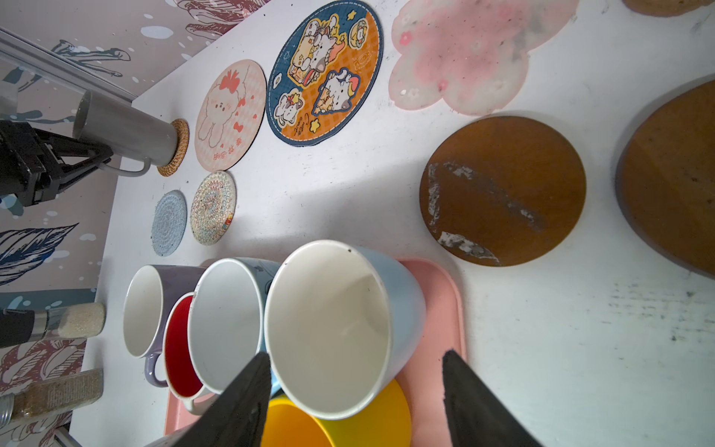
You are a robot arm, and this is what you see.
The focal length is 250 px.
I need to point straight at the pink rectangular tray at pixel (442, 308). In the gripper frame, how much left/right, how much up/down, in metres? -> Right: 0.068 m and down: 0.060 m
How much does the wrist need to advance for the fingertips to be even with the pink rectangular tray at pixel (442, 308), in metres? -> 0.088 m
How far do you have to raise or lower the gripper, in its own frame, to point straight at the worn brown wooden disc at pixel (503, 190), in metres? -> Up: 0.023 m
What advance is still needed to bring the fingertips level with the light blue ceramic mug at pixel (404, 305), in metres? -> 0.035 m
